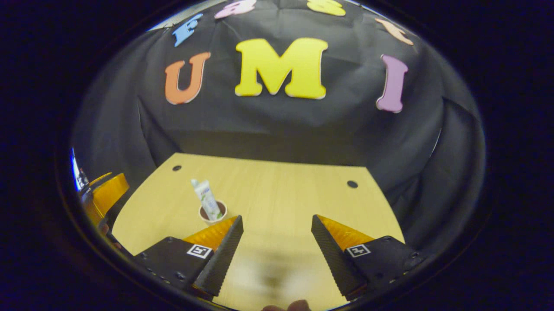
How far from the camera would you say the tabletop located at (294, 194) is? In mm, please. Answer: Roughly 536 mm.
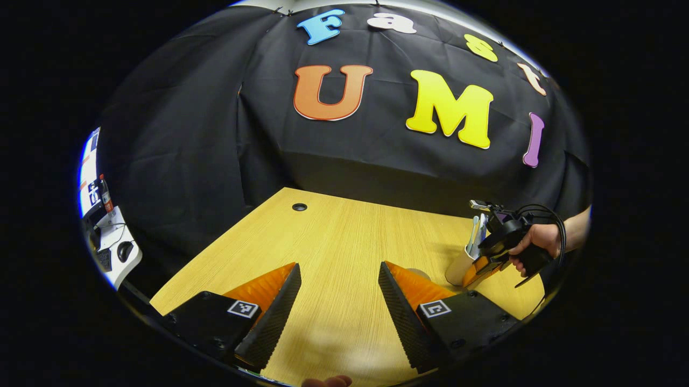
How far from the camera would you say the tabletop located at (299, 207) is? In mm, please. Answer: Roughly 637 mm.
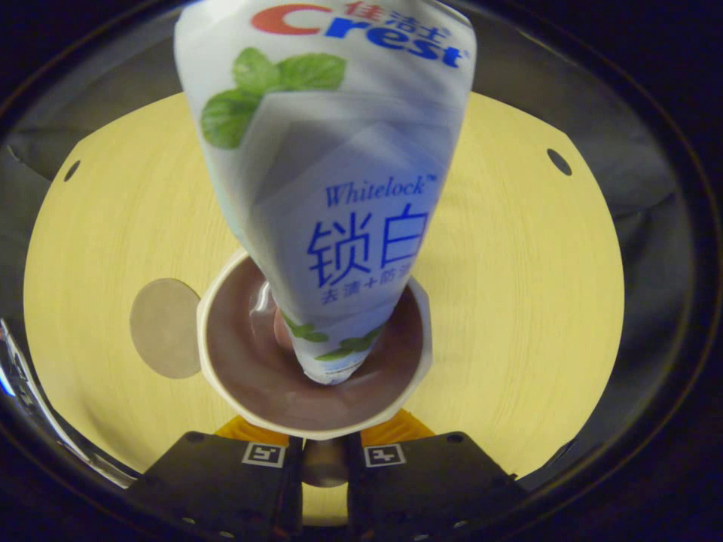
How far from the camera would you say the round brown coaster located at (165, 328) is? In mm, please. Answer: Roughly 154 mm.
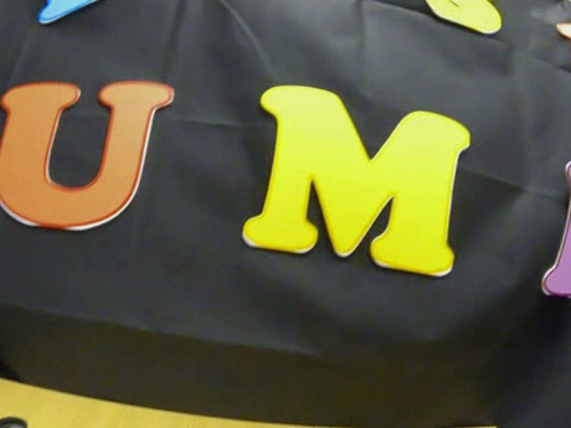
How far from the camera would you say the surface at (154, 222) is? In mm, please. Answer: Roughly 632 mm.
